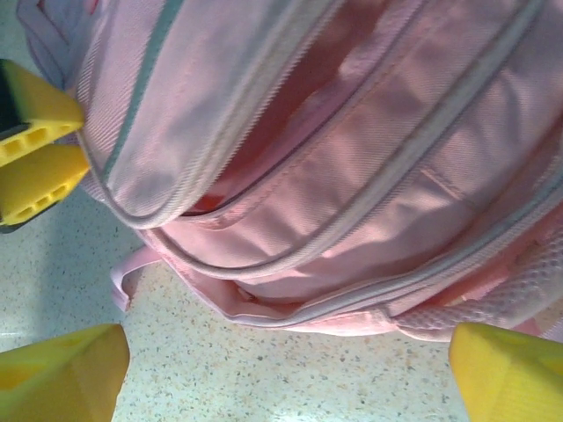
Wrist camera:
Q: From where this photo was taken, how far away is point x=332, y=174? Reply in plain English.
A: 14 centimeters, roughly.
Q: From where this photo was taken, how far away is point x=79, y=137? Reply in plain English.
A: 19 centimeters, roughly.
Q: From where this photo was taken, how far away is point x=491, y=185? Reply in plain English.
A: 13 centimeters, roughly.
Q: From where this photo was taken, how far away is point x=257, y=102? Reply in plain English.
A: 10 centimeters, roughly.
